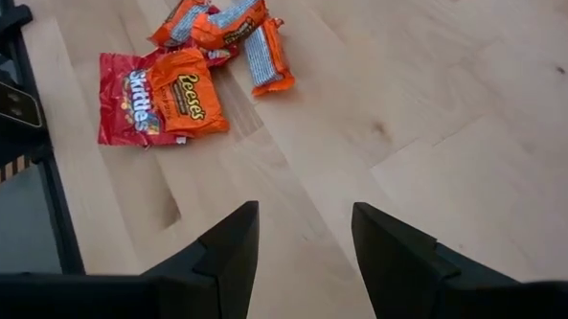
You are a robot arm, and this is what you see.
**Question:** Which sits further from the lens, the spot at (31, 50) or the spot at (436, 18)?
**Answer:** The spot at (31, 50), it's more distant.

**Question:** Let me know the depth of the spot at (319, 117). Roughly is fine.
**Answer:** 246 mm or so.

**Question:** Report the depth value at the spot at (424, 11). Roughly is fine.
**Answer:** Approximately 255 mm.

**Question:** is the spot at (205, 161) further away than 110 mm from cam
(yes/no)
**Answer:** yes

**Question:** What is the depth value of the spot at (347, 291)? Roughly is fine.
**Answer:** That's 207 mm.

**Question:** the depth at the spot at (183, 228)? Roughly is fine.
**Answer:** Around 240 mm.

